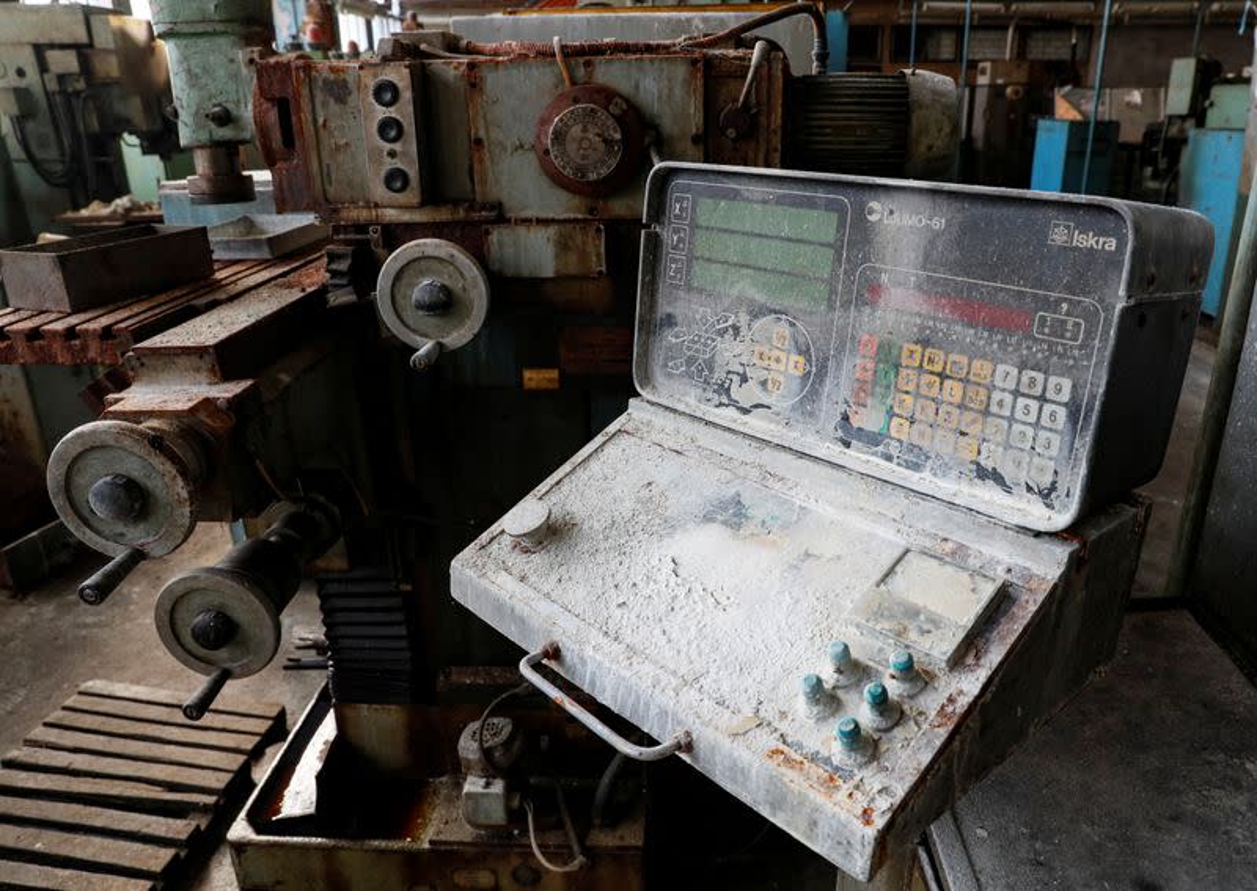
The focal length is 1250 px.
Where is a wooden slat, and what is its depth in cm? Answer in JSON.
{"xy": [134, 750], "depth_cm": 218.9}
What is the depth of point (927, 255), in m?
1.056
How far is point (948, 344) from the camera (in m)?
1.050
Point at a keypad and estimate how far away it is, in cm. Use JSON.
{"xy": [962, 407], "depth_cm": 104.7}
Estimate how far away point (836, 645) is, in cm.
96.2
